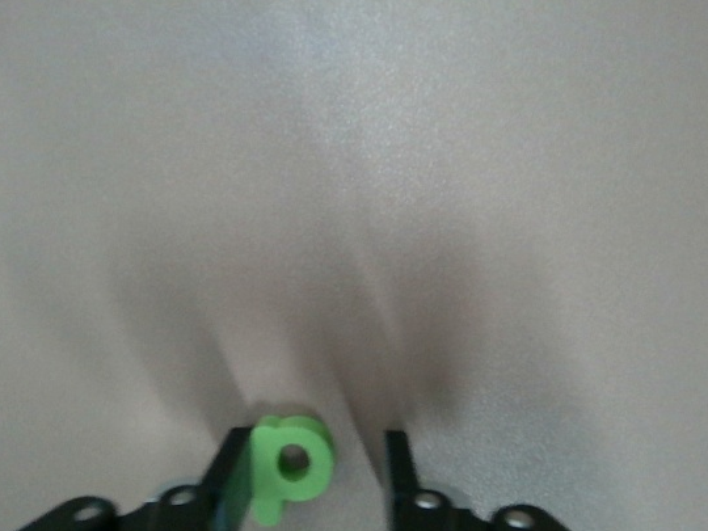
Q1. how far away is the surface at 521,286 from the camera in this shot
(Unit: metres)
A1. 0.145

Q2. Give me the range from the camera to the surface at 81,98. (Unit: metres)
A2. 0.146

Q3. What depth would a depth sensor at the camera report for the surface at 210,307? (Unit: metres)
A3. 0.150

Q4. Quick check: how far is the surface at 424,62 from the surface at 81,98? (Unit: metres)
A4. 0.098

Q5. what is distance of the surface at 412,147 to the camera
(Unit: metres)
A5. 0.143

